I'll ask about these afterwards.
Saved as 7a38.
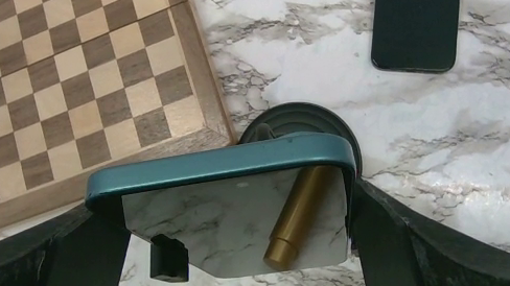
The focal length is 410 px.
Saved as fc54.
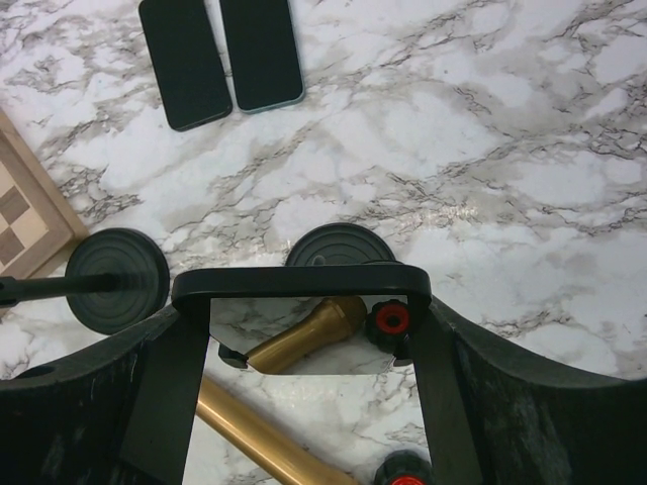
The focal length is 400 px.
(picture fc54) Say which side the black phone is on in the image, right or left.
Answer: left
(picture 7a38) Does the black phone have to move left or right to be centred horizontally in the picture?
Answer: left
